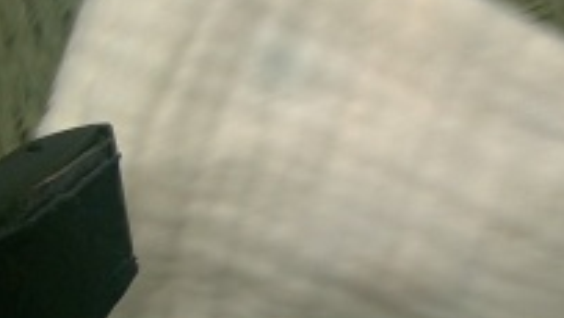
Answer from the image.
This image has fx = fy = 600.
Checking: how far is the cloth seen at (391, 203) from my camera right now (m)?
0.155 m
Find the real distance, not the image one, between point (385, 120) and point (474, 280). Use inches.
1.9 in
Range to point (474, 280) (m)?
0.148 m
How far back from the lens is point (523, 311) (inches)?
5.7 in
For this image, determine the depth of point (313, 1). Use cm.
16.4 cm
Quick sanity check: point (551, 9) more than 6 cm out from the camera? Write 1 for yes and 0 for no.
1
